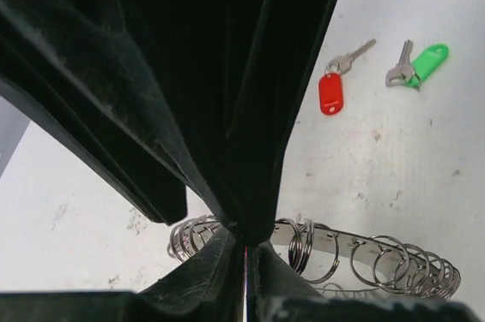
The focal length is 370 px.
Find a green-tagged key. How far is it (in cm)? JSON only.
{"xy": [434, 54], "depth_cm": 31.8}
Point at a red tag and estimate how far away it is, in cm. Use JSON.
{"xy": [330, 83], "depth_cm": 35.8}
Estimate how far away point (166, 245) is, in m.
0.370
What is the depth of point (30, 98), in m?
0.093
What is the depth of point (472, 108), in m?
0.287
